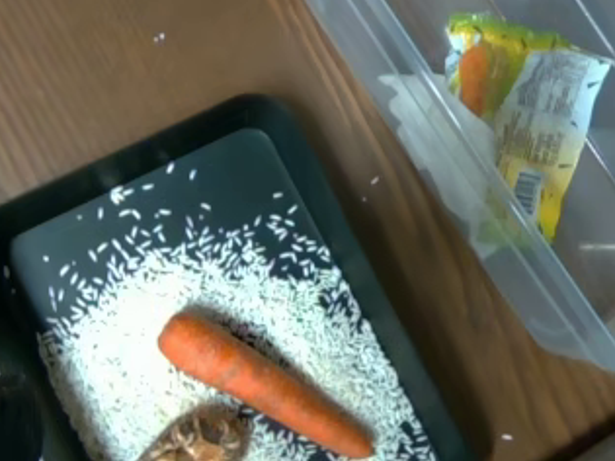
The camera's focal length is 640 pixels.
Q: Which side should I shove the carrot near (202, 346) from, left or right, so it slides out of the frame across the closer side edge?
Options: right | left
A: right
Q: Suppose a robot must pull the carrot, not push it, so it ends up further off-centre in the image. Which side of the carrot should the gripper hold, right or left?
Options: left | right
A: left
